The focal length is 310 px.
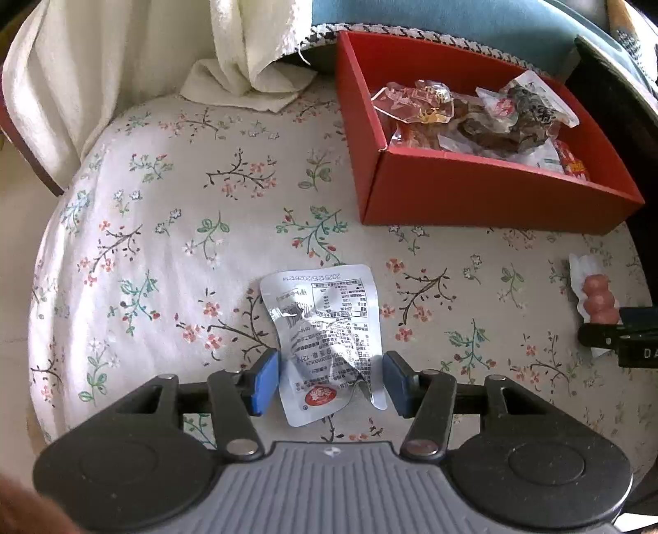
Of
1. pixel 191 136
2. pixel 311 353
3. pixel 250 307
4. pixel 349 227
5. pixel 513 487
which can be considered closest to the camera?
pixel 513 487

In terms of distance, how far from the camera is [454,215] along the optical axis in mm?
196

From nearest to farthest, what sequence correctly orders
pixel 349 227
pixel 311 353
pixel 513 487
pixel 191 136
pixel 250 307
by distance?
pixel 513 487
pixel 311 353
pixel 250 307
pixel 349 227
pixel 191 136

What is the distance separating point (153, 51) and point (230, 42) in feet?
0.32

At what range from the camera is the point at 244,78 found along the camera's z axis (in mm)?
225

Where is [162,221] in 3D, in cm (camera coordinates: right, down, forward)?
(-12.0, -4.5, 19.2)

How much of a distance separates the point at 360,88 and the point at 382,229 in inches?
3.78

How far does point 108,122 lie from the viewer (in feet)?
0.77

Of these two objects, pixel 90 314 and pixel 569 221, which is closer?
pixel 90 314

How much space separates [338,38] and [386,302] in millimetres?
240

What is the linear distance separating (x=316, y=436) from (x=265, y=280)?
9.5 centimetres

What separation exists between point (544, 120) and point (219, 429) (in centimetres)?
31.0

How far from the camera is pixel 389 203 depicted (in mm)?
181

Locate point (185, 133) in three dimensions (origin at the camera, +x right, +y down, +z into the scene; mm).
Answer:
(-128, -135, 227)

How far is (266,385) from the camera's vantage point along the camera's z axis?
11.6cm

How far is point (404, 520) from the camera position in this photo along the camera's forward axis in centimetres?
4.0

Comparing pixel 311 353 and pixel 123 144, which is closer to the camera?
pixel 311 353

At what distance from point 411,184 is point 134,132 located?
0.853 feet

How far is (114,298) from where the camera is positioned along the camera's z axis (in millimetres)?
169

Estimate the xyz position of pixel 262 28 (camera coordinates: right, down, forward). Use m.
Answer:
(-0.053, -0.199, 0.172)

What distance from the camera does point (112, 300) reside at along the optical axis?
6.62 inches

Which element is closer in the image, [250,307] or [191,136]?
[250,307]

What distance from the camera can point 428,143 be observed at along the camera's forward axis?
203 mm
